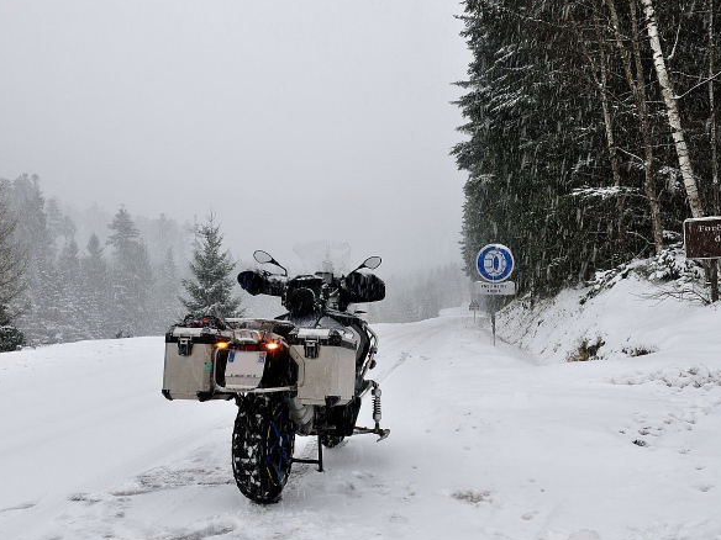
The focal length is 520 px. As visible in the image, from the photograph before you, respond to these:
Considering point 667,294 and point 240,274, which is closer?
point 240,274

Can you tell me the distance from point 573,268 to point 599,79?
508 centimetres

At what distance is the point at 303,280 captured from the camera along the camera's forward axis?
4.52 metres

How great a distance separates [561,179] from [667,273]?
4.68 meters

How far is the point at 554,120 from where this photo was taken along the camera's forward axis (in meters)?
15.0

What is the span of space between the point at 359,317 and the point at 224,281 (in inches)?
840

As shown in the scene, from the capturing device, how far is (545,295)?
17345 mm

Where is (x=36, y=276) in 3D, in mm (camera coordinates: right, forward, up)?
(-38466, 59651, -817)

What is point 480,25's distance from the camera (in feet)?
52.9

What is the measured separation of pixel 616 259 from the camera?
1326 centimetres

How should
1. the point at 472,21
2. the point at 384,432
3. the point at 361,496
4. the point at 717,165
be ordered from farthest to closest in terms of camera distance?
the point at 472,21 → the point at 717,165 → the point at 384,432 → the point at 361,496

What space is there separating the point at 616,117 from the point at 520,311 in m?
8.92

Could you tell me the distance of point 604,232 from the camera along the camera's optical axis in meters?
13.5

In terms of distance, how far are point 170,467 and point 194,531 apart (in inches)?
60.3

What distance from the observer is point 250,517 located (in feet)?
11.3

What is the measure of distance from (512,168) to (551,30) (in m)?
4.91

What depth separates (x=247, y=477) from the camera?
137 inches

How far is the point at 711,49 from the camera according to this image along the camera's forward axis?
11782mm

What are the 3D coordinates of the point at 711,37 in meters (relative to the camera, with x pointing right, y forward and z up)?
(7.69, 11.90, 5.11)

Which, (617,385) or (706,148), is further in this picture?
(706,148)

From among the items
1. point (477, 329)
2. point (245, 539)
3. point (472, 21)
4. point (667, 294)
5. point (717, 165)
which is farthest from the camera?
point (477, 329)

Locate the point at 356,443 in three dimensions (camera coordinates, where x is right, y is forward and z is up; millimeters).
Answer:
(-55, 5787, -1927)
